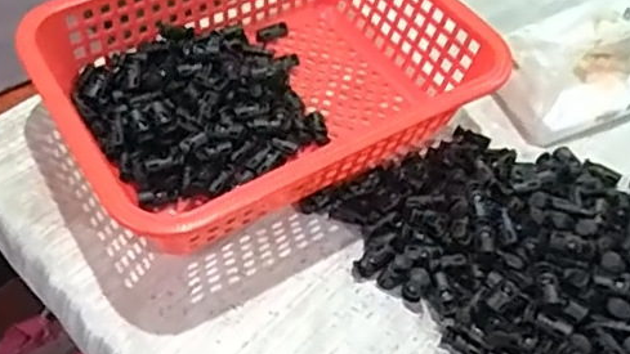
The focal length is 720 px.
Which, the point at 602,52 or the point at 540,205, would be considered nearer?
the point at 540,205

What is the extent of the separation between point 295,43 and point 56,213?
23.9 centimetres

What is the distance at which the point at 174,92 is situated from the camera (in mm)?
521

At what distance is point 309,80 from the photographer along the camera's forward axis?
574 millimetres

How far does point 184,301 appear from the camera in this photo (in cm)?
45.6

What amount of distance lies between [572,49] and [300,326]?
285 mm

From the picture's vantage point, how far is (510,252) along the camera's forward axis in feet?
1.54

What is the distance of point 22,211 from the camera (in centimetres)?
47.4

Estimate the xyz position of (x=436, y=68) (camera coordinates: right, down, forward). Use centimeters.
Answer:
(9.1, -8.2, 55.6)

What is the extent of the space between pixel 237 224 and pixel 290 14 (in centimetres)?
22.0

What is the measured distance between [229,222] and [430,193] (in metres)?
0.14

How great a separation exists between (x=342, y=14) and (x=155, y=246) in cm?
26.3

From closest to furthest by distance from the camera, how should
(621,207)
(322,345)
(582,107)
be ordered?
(322,345), (621,207), (582,107)

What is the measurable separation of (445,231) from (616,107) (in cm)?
19.2

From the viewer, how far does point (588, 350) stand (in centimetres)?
42.5

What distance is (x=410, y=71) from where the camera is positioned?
575 millimetres

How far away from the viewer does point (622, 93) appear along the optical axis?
574 mm

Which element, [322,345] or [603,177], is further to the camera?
[603,177]

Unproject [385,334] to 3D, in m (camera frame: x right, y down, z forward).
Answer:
(0.043, 0.096, 0.459)

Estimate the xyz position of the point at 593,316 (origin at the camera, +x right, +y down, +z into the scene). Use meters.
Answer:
(0.157, 0.078, 0.433)

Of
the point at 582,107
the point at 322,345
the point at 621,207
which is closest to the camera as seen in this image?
the point at 322,345

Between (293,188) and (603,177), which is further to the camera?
(603,177)

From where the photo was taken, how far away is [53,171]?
49.6 cm
